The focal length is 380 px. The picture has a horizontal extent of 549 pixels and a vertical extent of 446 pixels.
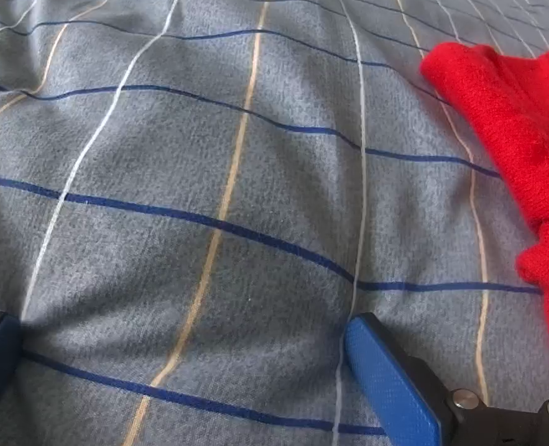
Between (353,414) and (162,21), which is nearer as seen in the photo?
(353,414)

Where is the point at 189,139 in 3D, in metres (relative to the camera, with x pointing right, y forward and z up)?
(-0.026, 0.118, 0.027)

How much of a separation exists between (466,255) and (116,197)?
0.109 metres

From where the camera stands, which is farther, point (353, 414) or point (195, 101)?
point (195, 101)

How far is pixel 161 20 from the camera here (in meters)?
0.160

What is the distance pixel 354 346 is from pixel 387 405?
0.019 m

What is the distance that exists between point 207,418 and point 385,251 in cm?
6.5

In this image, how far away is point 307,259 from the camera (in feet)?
0.327

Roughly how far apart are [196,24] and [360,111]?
87 millimetres

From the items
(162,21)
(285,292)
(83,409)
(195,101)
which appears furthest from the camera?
(162,21)

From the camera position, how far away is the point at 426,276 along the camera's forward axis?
0.105 meters

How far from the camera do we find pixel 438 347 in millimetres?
93

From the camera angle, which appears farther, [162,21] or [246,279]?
[162,21]

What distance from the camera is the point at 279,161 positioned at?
11.9cm

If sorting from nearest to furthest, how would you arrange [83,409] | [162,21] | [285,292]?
[83,409], [285,292], [162,21]

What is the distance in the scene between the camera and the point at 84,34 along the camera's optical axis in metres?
0.149

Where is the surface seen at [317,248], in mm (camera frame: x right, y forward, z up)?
(12, 102, -7)

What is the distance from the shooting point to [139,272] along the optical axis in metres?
0.088

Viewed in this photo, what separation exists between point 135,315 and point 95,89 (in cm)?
9.2

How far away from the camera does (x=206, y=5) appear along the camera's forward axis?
0.172 metres

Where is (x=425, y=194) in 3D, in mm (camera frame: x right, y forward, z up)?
(53, 125, 9)

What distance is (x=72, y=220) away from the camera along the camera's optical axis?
92 millimetres
